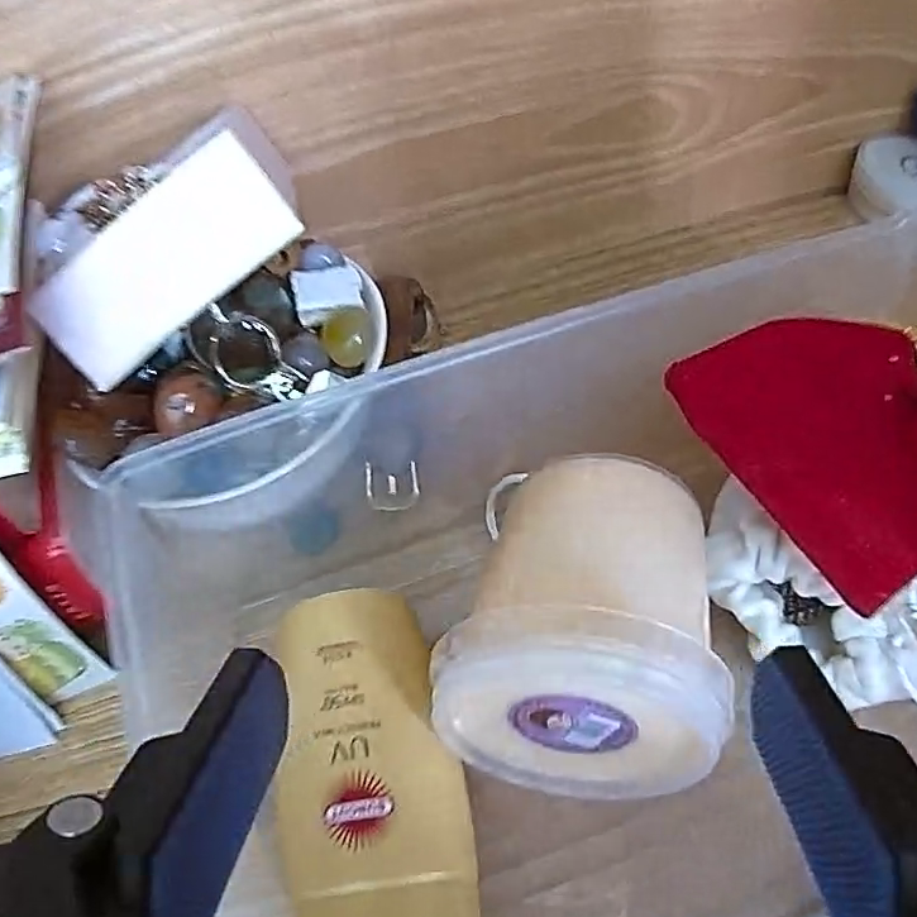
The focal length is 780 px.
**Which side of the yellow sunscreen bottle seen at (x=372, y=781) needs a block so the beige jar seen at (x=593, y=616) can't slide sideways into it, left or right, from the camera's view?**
right

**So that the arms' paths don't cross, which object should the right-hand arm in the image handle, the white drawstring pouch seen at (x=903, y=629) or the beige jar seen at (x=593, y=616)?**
the white drawstring pouch

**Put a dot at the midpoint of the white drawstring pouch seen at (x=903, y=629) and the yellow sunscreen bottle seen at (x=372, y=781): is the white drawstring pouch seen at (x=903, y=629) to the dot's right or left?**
right

